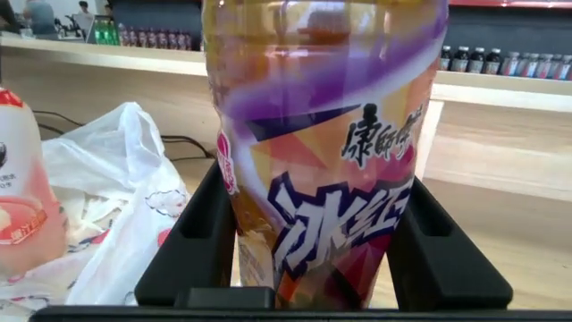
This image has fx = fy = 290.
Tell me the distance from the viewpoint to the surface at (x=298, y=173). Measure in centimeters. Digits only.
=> 7.0
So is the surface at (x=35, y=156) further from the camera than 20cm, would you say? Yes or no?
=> Yes
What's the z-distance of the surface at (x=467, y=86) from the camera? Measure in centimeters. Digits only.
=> 36.3
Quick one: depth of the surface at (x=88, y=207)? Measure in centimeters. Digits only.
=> 40.0
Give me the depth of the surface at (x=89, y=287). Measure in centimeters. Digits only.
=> 25.8
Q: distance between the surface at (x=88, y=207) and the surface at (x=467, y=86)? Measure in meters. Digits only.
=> 0.525
